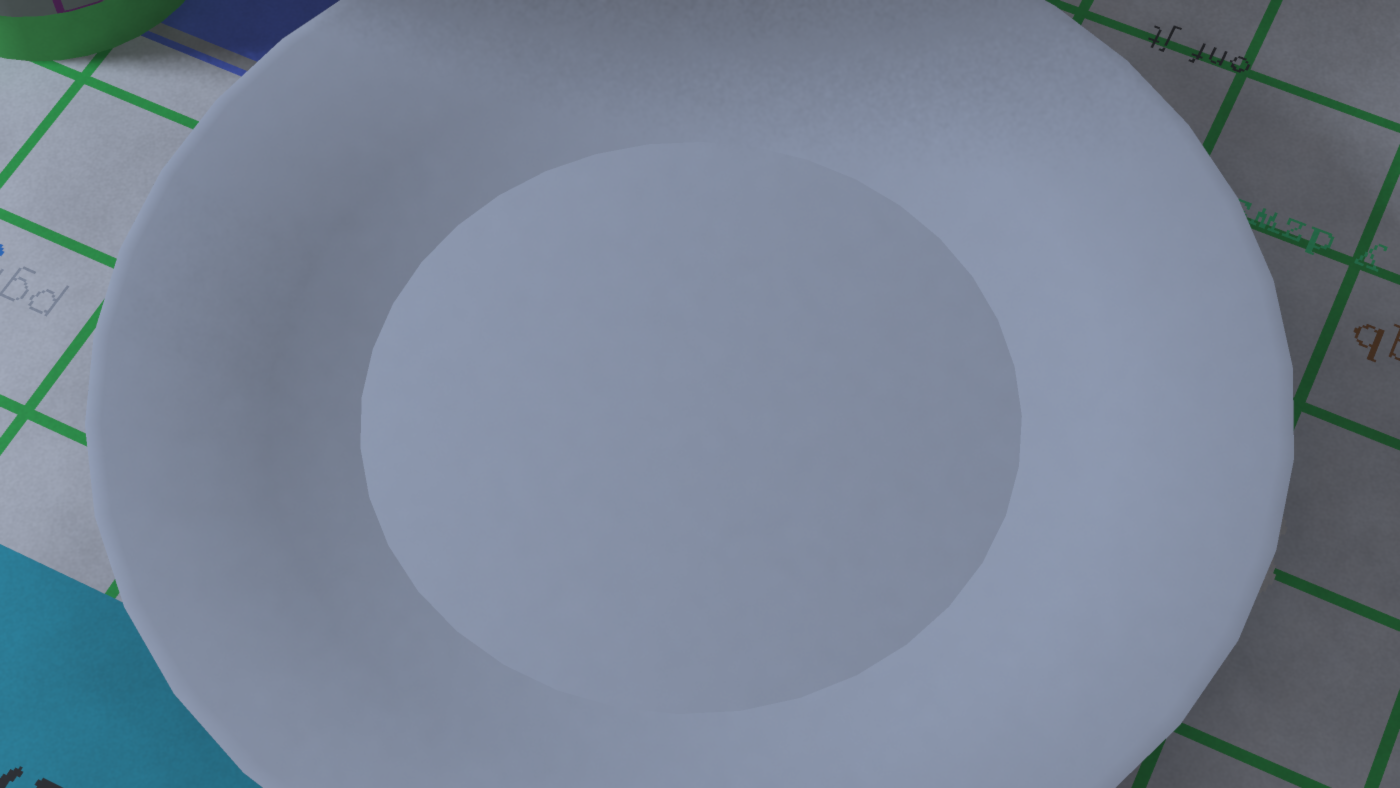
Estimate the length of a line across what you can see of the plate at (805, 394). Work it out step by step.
Physical size ≈ 22.6 cm
Edge pixels: (88, 394), (1292, 394)
Apparent size = 1292 - 88 = 1204 px
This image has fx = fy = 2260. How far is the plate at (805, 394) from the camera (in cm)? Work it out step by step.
Distance = focal length · physical size / apparent size = 2260 · 22.6 / 1204 = 42.4 cm
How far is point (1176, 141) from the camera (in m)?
0.455
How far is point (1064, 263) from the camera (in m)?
0.457
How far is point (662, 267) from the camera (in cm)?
46.4
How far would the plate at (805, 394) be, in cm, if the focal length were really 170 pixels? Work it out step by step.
Distance = focal length · physical size / apparent size = 170 · 22.6 / 1204 = 3.2 cm
